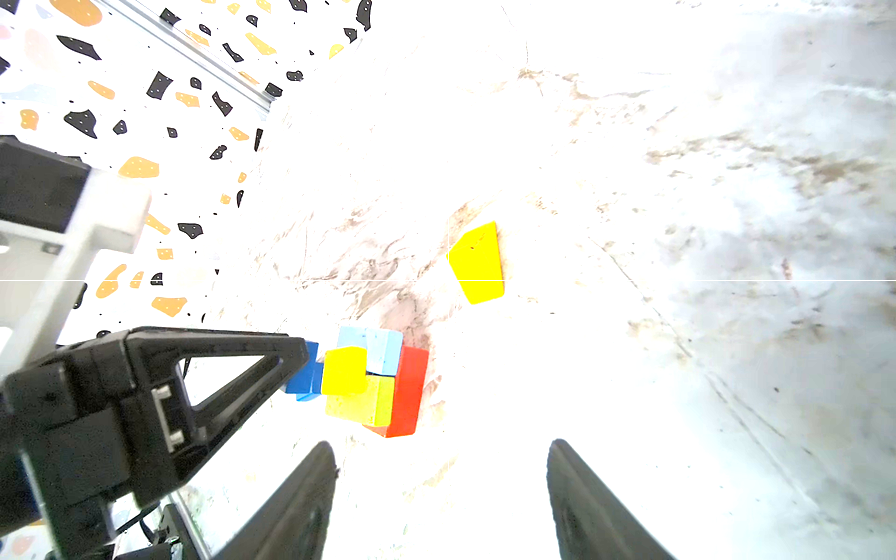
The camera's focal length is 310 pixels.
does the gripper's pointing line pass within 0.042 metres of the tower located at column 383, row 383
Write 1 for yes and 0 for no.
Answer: 0
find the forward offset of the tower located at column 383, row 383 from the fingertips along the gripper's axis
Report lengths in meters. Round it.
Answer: 0.10 metres
